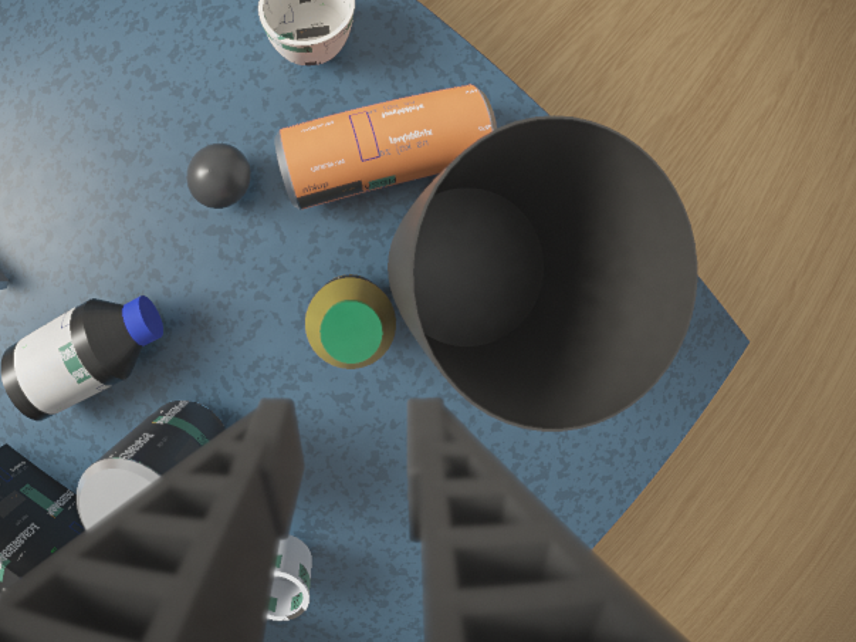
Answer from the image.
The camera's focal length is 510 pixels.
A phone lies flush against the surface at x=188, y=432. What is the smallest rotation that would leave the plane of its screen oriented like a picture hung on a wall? 0 deg.
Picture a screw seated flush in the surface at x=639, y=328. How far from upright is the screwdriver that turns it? 89 deg.
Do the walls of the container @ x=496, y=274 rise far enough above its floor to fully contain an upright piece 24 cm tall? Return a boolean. False
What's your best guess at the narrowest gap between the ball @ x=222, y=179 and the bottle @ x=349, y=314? 8 cm.
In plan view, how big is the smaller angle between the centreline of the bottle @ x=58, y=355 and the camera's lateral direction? 23 deg.
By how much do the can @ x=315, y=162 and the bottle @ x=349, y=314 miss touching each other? 5 cm.
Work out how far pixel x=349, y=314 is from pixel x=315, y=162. 10 cm.
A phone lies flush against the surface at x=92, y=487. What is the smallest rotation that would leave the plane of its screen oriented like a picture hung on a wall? 89 deg.
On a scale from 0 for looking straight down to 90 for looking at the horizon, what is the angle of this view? 11 deg.
